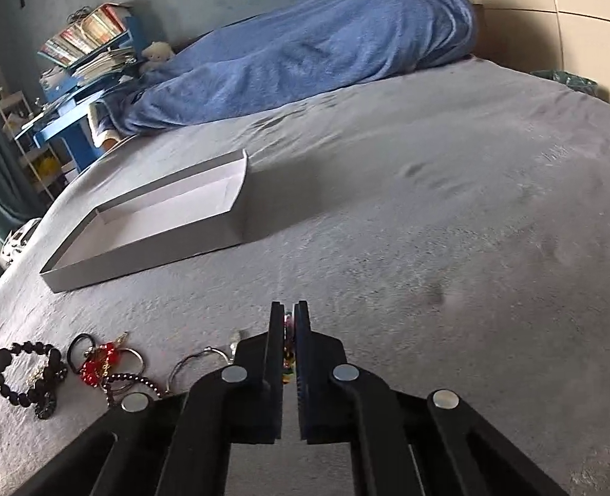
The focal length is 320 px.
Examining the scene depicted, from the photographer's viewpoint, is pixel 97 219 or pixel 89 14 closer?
pixel 97 219

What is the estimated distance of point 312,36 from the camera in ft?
2.84

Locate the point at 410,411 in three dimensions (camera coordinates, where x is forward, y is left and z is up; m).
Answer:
(0.072, -0.028, -0.043)

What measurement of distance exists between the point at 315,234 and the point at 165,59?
1.69 metres

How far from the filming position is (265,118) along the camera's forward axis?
714 millimetres

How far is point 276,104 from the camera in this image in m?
0.90

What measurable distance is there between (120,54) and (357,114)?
4.172 ft

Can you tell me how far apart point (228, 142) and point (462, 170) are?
476 mm

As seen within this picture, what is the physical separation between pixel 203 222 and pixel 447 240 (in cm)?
21.6

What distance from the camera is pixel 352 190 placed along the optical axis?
1.088 ft

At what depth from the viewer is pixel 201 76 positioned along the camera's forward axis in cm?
94.4

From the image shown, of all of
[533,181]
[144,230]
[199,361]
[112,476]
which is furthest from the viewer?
[144,230]

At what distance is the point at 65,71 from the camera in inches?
49.85

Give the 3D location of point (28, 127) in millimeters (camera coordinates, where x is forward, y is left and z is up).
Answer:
(1109, 1472, 636)

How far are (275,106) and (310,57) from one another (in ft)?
0.64

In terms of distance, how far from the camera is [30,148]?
1521 millimetres

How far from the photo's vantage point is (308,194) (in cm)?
35.1

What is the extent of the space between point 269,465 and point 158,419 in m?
0.10

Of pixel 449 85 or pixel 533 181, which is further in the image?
pixel 449 85

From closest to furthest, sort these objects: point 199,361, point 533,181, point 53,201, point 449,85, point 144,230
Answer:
point 199,361, point 533,181, point 144,230, point 449,85, point 53,201

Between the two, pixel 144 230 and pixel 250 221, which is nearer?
pixel 250 221

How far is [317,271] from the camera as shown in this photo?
24.7cm

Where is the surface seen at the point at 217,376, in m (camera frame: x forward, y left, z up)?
(0.076, 0.022, -0.034)
